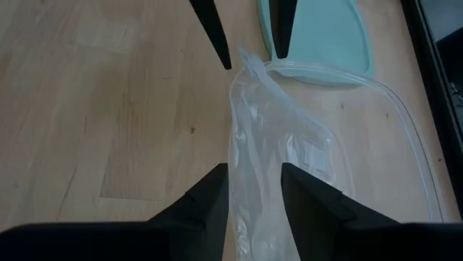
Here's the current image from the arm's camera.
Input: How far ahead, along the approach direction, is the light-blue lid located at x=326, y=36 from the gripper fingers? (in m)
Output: 0.218 m
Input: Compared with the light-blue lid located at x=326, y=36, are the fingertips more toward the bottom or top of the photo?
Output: bottom
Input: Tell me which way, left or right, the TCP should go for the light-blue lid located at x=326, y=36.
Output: right
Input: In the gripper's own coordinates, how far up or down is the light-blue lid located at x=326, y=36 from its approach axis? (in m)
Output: up 0.064 m
